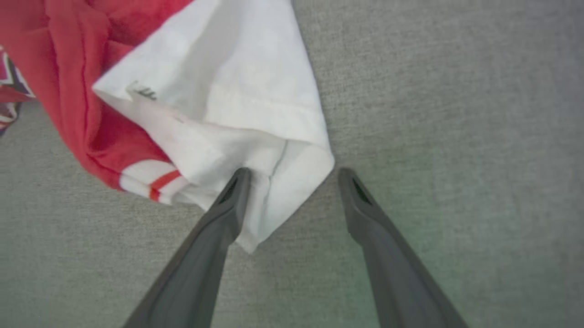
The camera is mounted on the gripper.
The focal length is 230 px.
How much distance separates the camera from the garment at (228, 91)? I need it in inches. 3.4 in from the camera.
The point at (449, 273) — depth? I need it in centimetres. Close to 9.1 cm.
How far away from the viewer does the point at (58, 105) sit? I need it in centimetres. Roughly 8.0 cm.
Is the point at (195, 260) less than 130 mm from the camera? Yes
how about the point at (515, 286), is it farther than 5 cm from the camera Yes
